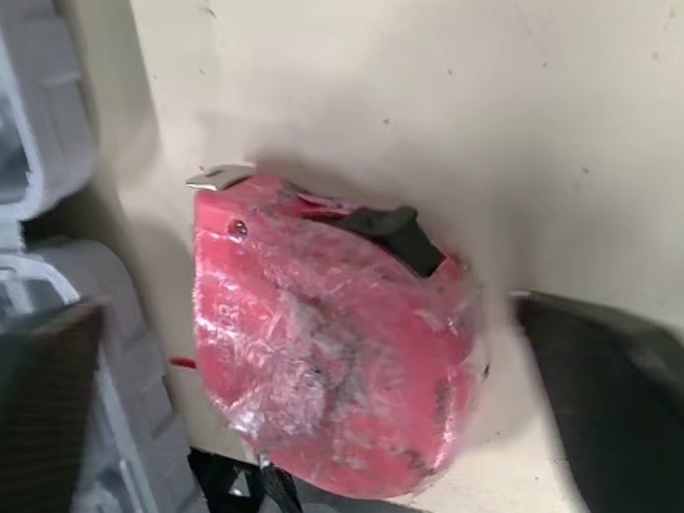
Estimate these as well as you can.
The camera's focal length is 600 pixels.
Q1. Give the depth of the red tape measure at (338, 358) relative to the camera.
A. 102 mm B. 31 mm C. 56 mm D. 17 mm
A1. A. 102 mm

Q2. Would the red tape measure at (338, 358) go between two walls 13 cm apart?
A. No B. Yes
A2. B. Yes

